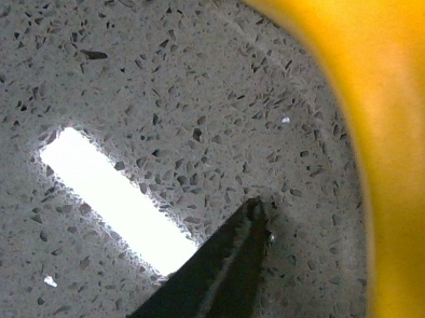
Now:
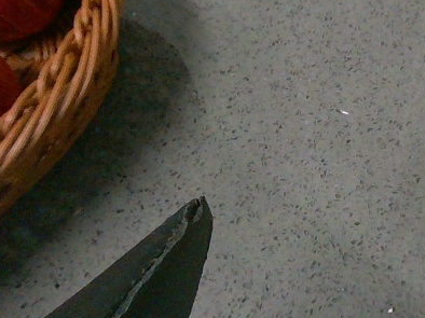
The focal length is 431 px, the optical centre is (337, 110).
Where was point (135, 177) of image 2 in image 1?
out of view
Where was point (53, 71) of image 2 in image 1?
out of view
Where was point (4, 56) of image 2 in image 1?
out of view
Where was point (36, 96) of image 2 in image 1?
out of view
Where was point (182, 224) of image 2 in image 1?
on the gripper
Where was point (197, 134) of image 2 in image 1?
out of view
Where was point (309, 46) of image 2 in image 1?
out of view
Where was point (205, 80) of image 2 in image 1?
out of view
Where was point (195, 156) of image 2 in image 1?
out of view
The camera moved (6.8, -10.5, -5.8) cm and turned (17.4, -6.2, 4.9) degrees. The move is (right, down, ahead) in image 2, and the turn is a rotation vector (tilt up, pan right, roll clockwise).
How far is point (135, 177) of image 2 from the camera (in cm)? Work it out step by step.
In image 1: out of view, so can't triangulate
Estimated depth ≈ 23.3 cm
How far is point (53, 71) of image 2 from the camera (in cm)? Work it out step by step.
In image 1: out of view, so can't triangulate
Estimated depth ≈ 18.6 cm
